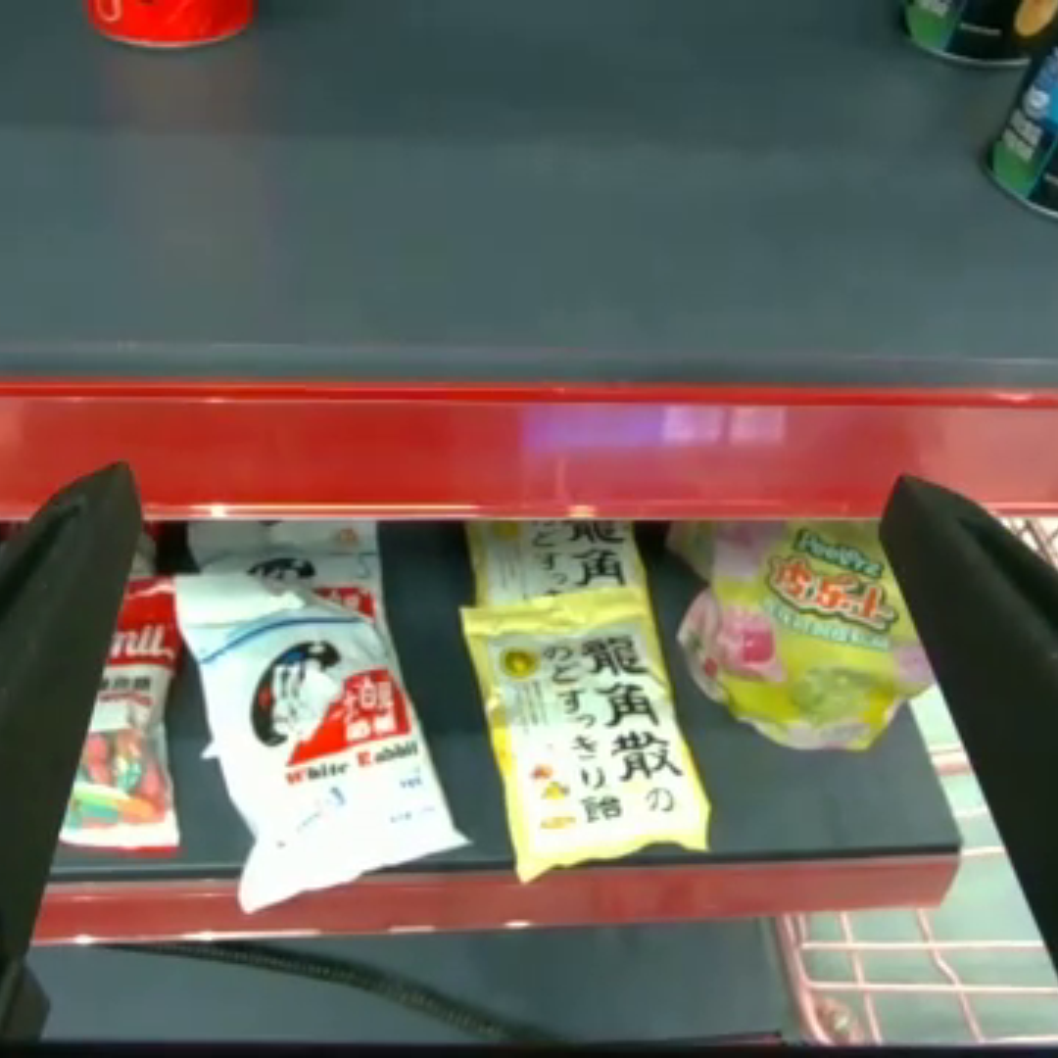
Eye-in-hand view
- the yellow bag at (606, 797) measured width: 12 cm
- the yellow bag at (606, 797) longest visible dimension: 18 cm
